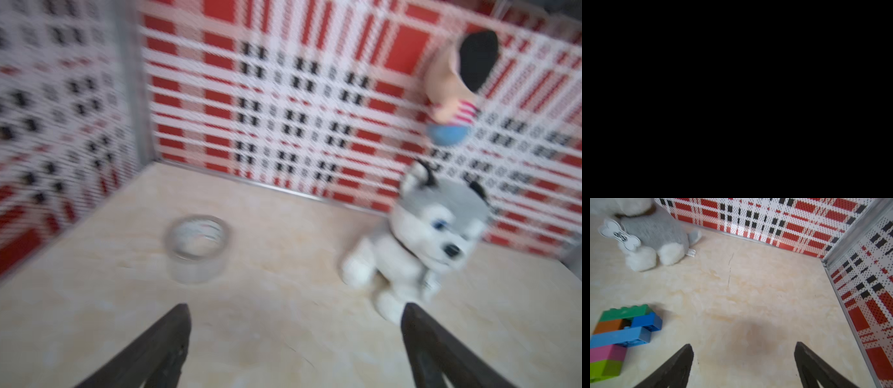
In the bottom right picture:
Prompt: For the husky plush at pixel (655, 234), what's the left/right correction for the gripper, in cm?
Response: left by 19.8 centimetres

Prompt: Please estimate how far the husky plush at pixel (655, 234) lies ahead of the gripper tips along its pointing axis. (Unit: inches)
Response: approx. 8.1 inches

